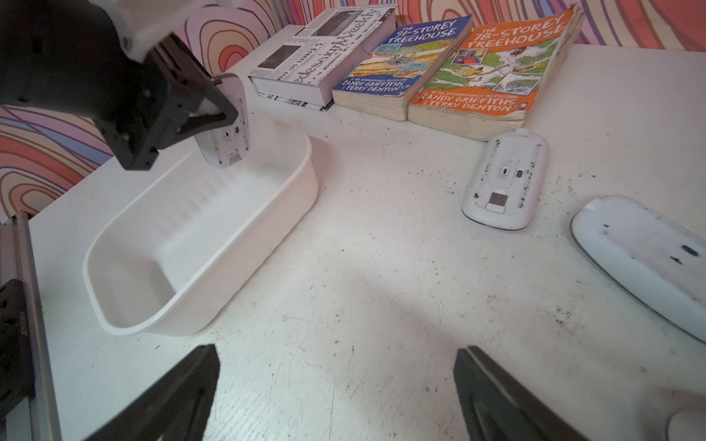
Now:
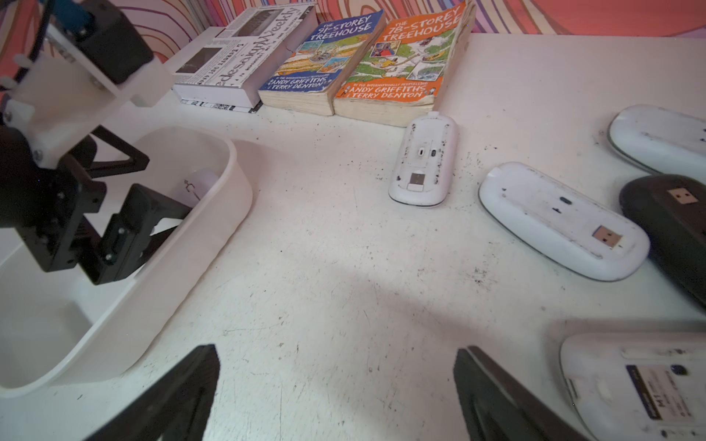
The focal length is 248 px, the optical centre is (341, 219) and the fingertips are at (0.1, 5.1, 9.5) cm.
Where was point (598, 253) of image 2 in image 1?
out of view
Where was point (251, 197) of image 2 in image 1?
[316, 192]
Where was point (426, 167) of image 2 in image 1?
[509, 188]
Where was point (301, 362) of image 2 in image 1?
[355, 363]
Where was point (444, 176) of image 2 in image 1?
[530, 200]
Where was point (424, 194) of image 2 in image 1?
[504, 217]
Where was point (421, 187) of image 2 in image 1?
[502, 209]
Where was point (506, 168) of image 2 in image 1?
[610, 201]
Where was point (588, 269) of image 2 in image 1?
out of view
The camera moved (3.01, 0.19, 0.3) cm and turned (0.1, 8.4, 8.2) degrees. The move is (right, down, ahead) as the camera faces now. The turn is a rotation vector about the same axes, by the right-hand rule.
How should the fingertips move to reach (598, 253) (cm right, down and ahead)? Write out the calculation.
Match in image 1: out of view, so can't triangulate
Depth by eye ≈ 17.3 cm
Right of the camera ≈ 18.1 cm
Down from the camera ≈ 2.2 cm
From the fingertips = (right, down, depth) − fingertips = (18.1, 2.2, 17.3) − (0.1, 5.1, 9.5) = (18.0, -2.9, 7.8) cm
Would closing now pinch that exact spot? no
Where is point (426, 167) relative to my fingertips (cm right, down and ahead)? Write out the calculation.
Match in image 1: (509, 188)
Lens distortion: small
With the camera's turn undone = (509, 188) rotated by (-0.1, -8.4, -8.2) degrees = (455, 172)
Disparity in x = 455 − 426 = 29 px
Pixels from centre = 455 − 341 = 114 px
Depth = (focal length × move right − pixels from centre × move ahead) / disparity = (248 × 3.01 − 114 × 0.3) / 29 = (746.48 − 34.2) / 29 = 712.28 / 29 = 24.6 cm
Right of the camera ≈ 8.5 cm
Down from the camera ≈ -4.8 cm
From the fingertips = (right, down, depth) − fingertips = (8.5, -4.8, 24.6) − (0.1, 5.1, 9.5) = (8.4, -9.9, 15.1) cm
Would closing now pinch that exact spot? no
